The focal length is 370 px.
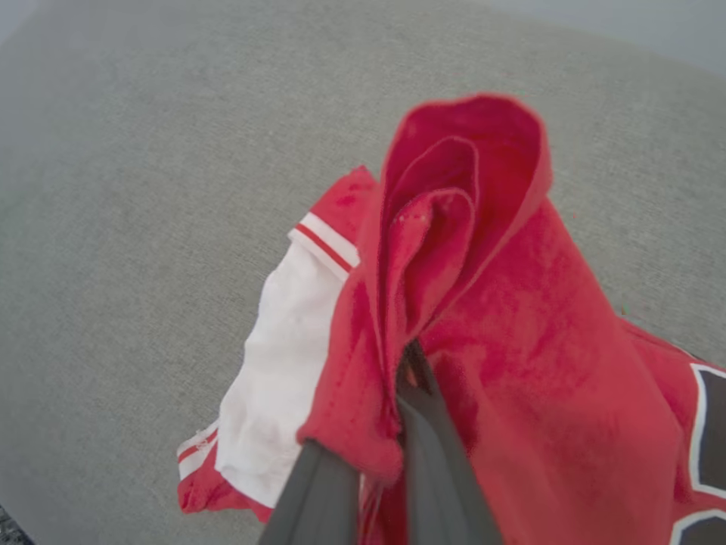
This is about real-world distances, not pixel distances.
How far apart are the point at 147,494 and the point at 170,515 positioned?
0.018m

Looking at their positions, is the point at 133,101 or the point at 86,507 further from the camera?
the point at 133,101

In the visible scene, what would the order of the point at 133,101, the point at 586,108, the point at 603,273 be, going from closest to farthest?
1. the point at 603,273
2. the point at 586,108
3. the point at 133,101

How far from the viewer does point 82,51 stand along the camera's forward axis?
0.345 meters

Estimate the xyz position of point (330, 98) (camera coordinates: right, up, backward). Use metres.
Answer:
(-0.022, 0.120, -0.258)

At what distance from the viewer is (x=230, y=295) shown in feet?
0.717

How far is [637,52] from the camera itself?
9.79 inches

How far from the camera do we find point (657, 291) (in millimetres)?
179

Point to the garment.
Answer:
(538,341)

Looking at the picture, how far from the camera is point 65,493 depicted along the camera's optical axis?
0.701ft

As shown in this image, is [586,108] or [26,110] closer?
[586,108]

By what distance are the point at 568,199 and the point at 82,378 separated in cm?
30.2

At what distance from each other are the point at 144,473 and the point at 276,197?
0.170m

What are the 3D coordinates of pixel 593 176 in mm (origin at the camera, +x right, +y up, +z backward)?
(131, 55, -207)

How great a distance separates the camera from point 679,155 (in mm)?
208

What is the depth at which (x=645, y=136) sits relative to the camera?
0.215 meters

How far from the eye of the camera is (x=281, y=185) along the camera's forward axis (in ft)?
0.776

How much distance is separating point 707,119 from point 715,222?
0.255ft
